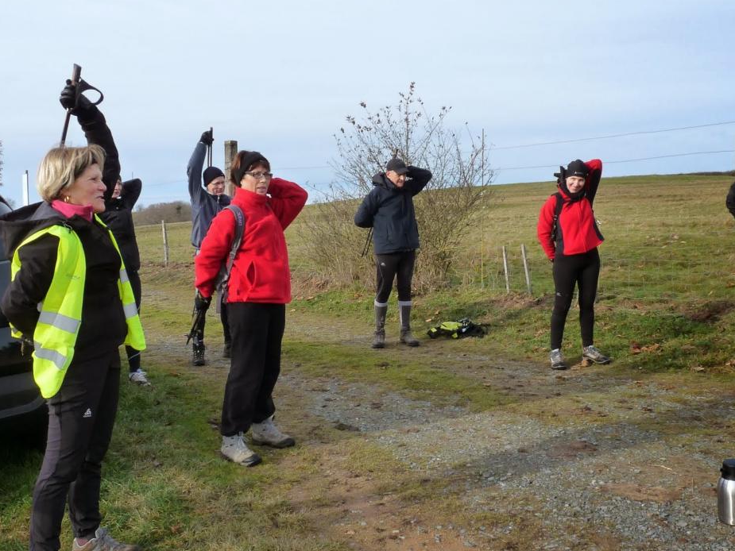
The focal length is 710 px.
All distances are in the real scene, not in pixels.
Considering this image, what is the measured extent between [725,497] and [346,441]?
2534 millimetres

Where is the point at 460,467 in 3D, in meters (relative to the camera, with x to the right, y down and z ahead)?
(0.58, 1.19, 4.38)

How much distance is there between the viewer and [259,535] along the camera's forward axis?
11.6ft

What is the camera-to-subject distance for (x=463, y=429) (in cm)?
515

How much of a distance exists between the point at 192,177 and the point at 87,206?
14.0 ft

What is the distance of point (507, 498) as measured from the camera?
3.86m

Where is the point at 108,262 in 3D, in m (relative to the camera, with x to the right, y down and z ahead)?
(-1.14, -0.06, 3.17)

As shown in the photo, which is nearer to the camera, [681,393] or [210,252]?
[210,252]

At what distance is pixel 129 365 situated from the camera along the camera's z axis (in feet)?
24.8

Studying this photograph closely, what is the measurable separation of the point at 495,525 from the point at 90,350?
2.11 m

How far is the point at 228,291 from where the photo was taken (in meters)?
4.61

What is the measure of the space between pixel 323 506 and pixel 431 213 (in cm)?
876

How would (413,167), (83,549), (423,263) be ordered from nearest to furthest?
1. (83,549)
2. (413,167)
3. (423,263)

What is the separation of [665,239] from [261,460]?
14765 millimetres

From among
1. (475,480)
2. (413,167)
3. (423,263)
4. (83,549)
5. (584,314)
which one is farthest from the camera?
(423,263)

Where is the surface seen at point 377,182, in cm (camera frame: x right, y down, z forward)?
(13, -114, 868)

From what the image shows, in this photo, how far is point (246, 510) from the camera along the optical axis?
3.88m

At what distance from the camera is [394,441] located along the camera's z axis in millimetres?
4964

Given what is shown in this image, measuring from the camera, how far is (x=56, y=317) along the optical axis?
2986 millimetres

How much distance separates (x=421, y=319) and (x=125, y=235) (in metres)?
4.86

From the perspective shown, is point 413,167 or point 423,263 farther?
point 423,263

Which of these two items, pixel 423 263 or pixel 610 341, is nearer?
pixel 610 341

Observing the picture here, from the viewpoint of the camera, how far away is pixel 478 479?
4166mm
